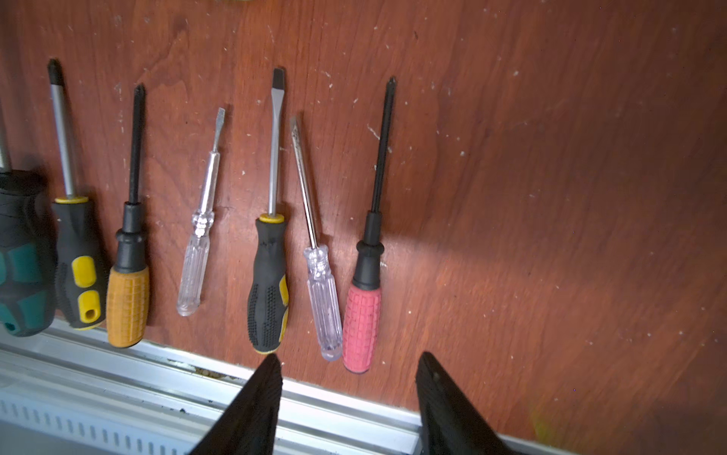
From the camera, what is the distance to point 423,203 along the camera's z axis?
14.9 cm

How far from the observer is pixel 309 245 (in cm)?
16.4

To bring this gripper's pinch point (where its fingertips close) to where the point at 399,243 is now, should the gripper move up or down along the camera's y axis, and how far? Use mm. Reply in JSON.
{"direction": "up", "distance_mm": 40}

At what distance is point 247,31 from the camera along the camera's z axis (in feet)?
0.434

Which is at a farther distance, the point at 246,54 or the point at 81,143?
the point at 81,143

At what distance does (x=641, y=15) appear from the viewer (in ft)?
0.383

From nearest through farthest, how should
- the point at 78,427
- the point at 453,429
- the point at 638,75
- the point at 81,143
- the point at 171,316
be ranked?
1. the point at 453,429
2. the point at 638,75
3. the point at 81,143
4. the point at 171,316
5. the point at 78,427

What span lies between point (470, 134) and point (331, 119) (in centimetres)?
7.6

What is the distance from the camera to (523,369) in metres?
0.175

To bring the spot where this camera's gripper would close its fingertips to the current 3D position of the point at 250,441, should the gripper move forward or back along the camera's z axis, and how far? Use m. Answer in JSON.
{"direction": "back", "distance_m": 0.027}

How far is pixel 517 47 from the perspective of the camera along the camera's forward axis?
12.4 centimetres

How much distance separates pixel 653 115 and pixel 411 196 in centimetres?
12.4

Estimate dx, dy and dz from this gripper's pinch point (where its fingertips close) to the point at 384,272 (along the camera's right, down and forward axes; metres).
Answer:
(0.020, -0.022, 0.069)

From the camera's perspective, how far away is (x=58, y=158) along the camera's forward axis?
0.162 metres

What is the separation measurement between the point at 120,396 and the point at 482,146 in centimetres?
33.2

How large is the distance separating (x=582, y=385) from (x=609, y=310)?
5.6 cm

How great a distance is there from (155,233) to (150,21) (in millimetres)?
116

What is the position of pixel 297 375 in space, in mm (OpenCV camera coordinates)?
(-43, 108, 195)

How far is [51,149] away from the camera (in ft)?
0.525

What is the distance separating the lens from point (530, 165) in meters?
0.138

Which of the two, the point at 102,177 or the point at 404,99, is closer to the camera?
the point at 404,99

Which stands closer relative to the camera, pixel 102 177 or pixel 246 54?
pixel 246 54

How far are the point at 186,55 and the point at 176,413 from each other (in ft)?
0.834

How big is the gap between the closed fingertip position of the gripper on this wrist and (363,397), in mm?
124

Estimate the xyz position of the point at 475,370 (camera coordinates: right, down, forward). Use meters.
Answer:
(0.086, 0.095, 0.178)

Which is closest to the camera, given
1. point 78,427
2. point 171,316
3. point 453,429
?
point 453,429

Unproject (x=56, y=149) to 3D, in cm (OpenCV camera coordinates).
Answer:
(-18.7, -4.4, 16.0)
